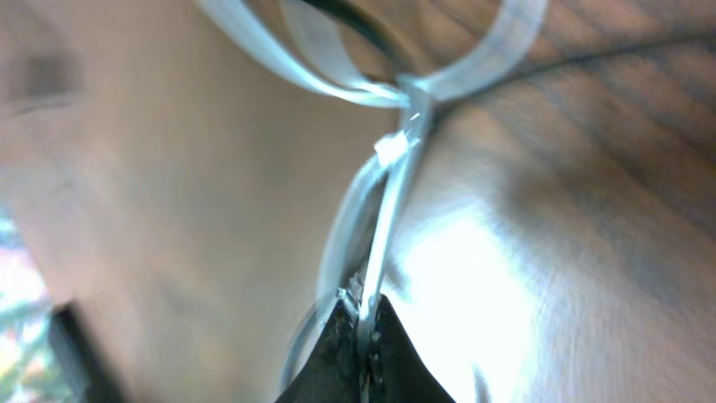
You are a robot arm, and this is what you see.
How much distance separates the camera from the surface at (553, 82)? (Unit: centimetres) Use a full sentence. In this image, the depth of the surface at (553, 82) is roughly 12.2 centimetres.
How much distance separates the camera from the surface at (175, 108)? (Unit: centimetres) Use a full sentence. In this image, the depth of the surface at (175, 108) is roughly 24.9 centimetres.
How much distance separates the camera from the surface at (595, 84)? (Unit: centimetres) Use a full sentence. In this image, the depth of the surface at (595, 84) is roughly 11.6 centimetres.
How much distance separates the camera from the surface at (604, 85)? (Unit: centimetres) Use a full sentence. In this image, the depth of the surface at (604, 85) is roughly 11.5 centimetres.
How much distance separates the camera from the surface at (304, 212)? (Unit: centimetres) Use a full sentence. In this image, the depth of the surface at (304, 212) is roughly 19.3 centimetres.
